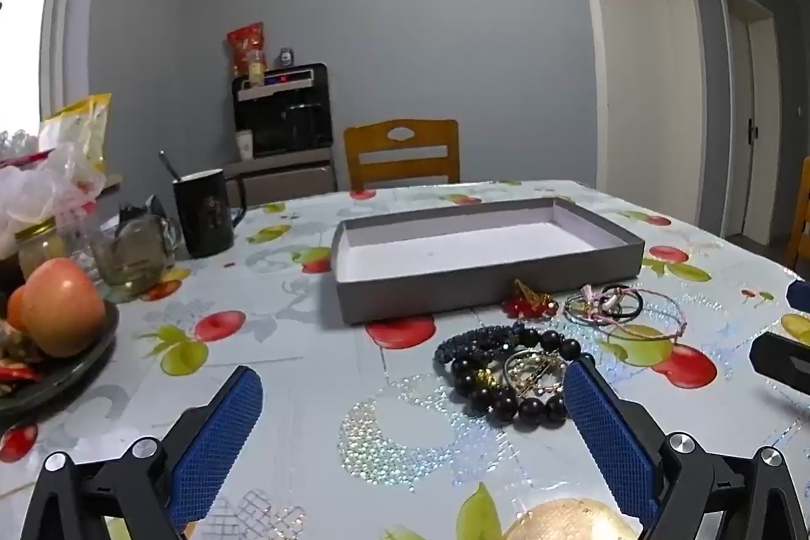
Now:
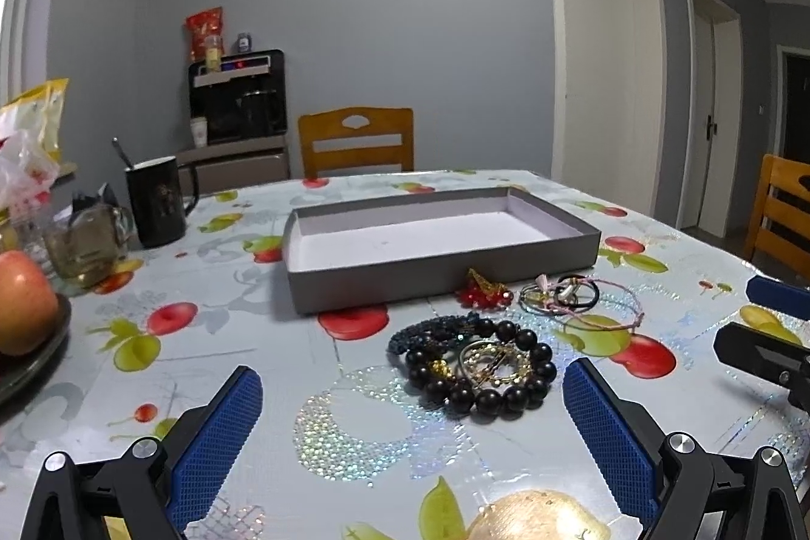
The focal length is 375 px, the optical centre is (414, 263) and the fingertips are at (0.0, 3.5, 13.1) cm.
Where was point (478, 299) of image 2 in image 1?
[523, 309]
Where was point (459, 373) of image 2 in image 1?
[504, 382]
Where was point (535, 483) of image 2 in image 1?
[572, 491]
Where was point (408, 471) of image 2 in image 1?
[450, 476]
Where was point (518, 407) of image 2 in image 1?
[560, 416]
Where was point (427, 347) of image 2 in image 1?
[472, 356]
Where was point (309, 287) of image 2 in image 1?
[357, 297]
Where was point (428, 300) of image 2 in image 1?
[474, 310]
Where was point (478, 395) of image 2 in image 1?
[521, 404]
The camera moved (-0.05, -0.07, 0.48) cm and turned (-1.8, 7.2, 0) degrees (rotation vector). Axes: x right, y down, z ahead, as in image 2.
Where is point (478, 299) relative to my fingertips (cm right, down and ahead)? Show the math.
Same point in image 1: (523, 309)
Lens distortion: small
Without the rotation = (523, 309) rotated by (1.8, -7.2, 0) degrees = (473, 296)
Disparity in x = 473 - 478 = -5 px, too small to triangulate
Depth by eye: about 29.6 cm
Right of the camera = (x - centre x) * depth / focal length = (478 - 414) * 29.6 / 375 = 5.1 cm
Down from the camera = (y - centre y) * depth / focal length = (299 - 263) * 29.6 / 375 = 2.8 cm
From the fingertips = (right, down, depth) - fingertips = (5.1, 2.8, 29.6) - (0.0, 3.5, 13.1) = (5.1, -0.7, 16.5) cm
Would the fingertips close on that exact spot? no
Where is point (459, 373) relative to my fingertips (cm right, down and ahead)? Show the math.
Same point in image 1: (504, 382)
Lens distortion: small
Without the rotation = (504, 382) rotated by (1.8, -7.2, 0) degrees = (455, 367)
Disparity in y = 367 - 373 = -6 px, too small to triangulate
Depth by eye: about 21.4 cm
Right of the camera: about 2.7 cm
Down from the camera: about 6.5 cm
From the fingertips = (right, down, depth) - fingertips = (2.7, 6.5, 21.4) - (0.0, 3.5, 13.1) = (2.7, 3.0, 8.3) cm
Would the fingertips close on that exact spot? no
